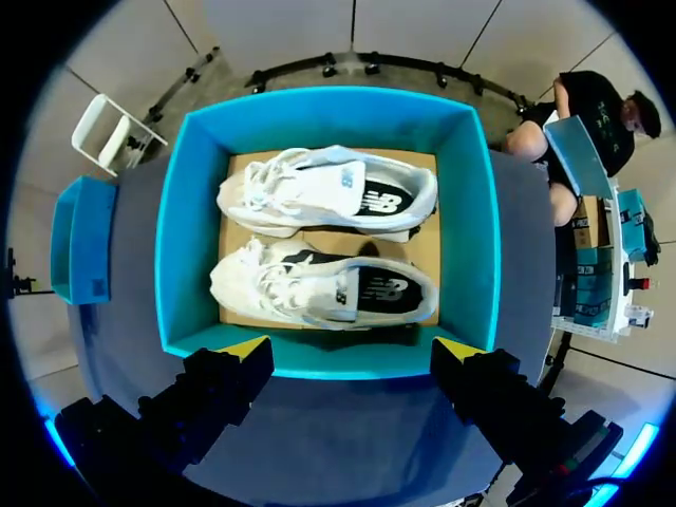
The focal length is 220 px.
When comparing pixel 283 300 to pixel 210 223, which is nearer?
pixel 283 300

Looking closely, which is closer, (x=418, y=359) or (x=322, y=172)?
(x=418, y=359)

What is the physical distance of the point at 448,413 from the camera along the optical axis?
0.32m

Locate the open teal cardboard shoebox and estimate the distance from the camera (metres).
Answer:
(174, 243), 0.204 metres

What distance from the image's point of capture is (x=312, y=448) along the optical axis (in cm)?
31.1

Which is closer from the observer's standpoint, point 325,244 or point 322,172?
point 322,172

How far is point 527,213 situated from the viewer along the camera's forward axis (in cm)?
34.4

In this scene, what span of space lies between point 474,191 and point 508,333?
11.43 inches

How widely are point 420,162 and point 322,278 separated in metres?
0.25

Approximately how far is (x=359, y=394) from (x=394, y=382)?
61 millimetres

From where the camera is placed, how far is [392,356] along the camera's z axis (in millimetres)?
218

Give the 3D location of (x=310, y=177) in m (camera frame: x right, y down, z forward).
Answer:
(-0.048, -0.093, 0.237)

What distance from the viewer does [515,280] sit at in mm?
337

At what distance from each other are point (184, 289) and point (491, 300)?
35.9 centimetres

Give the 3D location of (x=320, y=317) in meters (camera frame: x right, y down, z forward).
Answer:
(-0.032, 0.058, 0.218)

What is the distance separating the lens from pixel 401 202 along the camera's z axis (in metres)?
0.28

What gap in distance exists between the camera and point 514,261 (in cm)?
33.9

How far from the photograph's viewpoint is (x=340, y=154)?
217mm
